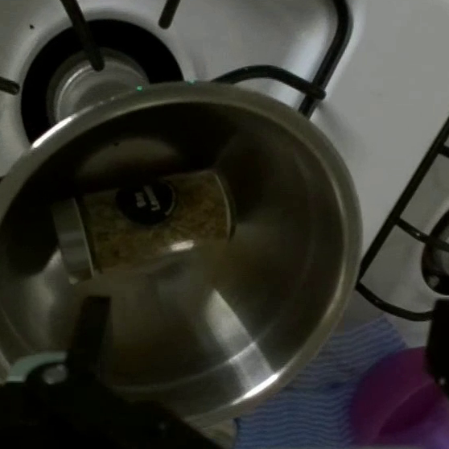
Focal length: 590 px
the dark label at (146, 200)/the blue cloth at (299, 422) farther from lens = blue cloth
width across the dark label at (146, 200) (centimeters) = 2.9
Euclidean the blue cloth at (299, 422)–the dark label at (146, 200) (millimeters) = 258
